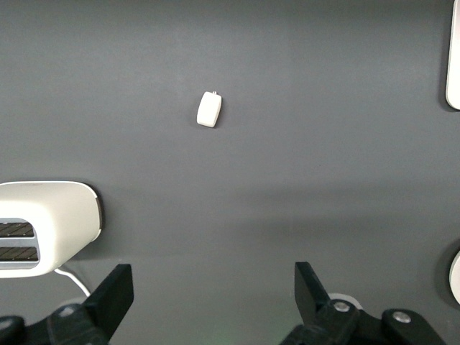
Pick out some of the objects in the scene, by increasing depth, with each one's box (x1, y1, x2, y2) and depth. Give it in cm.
1. small white plastic object: [0, 181, 101, 277]; 42.9 cm
2. small white plastic object: [197, 92, 221, 127]; 51.7 cm

